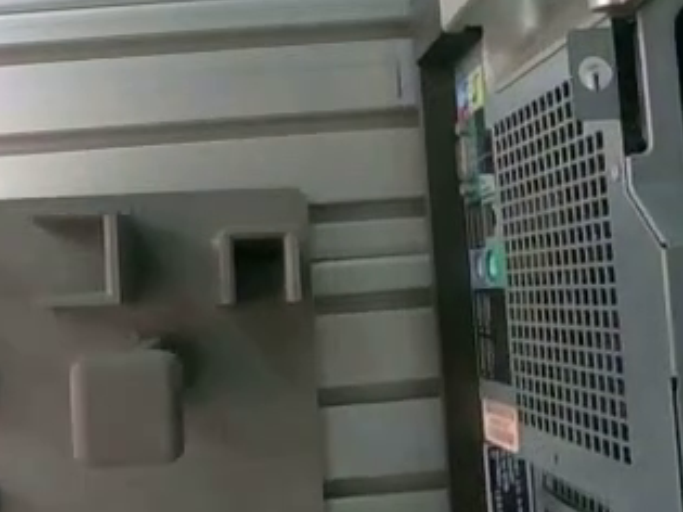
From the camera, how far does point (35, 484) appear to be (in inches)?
13.56

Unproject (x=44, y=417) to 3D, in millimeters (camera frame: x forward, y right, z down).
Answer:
(346, -124, 68)

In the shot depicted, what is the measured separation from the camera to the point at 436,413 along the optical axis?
379mm

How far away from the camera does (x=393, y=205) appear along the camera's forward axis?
1.253 ft

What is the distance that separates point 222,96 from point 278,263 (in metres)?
0.08

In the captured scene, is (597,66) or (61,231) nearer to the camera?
(597,66)

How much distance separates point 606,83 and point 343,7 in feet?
0.57

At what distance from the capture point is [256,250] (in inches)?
13.47

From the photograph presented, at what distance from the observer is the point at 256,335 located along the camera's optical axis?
36.3cm

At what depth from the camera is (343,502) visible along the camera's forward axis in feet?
1.22

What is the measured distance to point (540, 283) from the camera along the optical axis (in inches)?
11.64

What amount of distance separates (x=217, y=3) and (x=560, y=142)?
17.4 centimetres

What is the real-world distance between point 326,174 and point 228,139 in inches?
1.77

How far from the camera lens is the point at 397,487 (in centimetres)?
37.8

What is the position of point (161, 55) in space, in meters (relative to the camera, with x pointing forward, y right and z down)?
(0.368, -0.078, -0.087)

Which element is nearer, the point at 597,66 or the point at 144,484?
the point at 597,66

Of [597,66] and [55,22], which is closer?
[597,66]

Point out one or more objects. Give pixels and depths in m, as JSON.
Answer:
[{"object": "tray", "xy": [3, 478], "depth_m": 0.342}]
